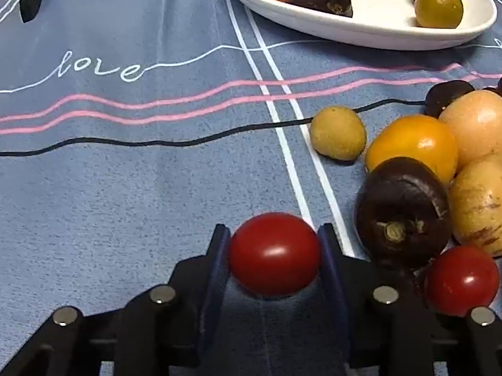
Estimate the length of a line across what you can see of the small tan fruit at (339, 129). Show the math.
True size: about 2.6 cm
Edges: (328, 158), (348, 108)
Size in pixels = sqrt((348 - 328)^2 + (158 - 108)^2) = 54 px
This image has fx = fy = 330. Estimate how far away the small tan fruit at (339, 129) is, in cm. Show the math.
Distance from the camera = focal length * true size / size in pixels = 330 * 2.6 / 54 = 15.9 cm
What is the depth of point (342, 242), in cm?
13.2
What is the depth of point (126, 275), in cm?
11.7
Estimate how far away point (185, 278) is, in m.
0.087
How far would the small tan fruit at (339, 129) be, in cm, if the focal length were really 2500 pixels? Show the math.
Distance from the camera = focal length * true size / size in pixels = 2500 * 2.6 / 54 = 120.4 cm
